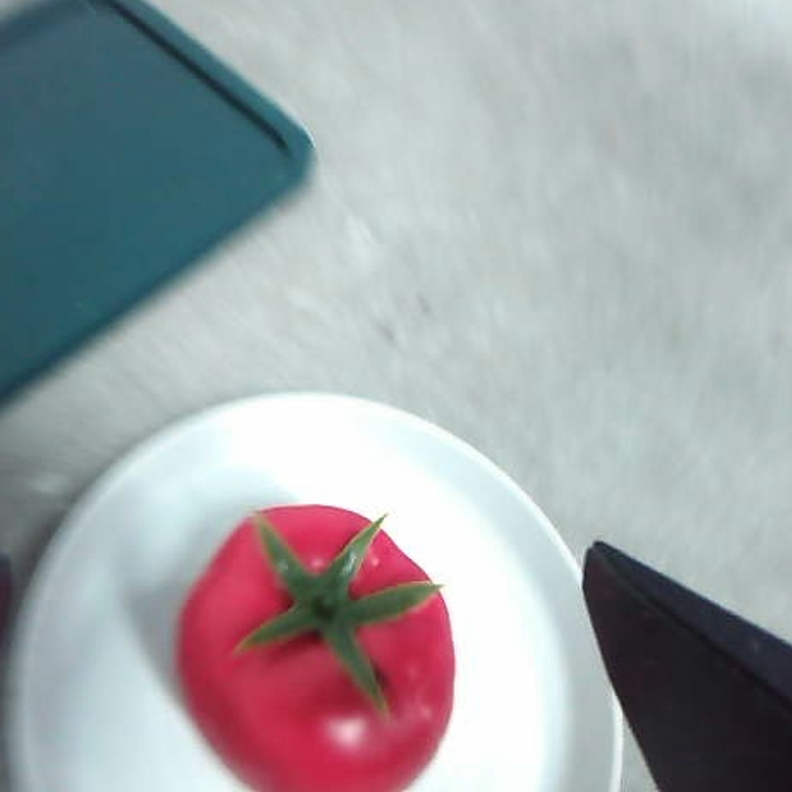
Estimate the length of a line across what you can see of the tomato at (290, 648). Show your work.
True size: about 7.5 cm
Edge pixels: (177, 648), (451, 648)
Apparent size = 451 - 177 = 274 px
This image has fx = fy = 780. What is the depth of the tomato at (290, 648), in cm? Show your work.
Distance = focal length * true size / apparent size = 780 * 7.5 / 274 = 21.4 cm
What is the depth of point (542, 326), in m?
0.346
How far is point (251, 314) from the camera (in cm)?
32.5
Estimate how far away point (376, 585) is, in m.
0.213
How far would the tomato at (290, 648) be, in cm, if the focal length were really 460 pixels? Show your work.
Distance = focal length * true size / apparent size = 460 * 7.5 / 274 = 12.6 cm
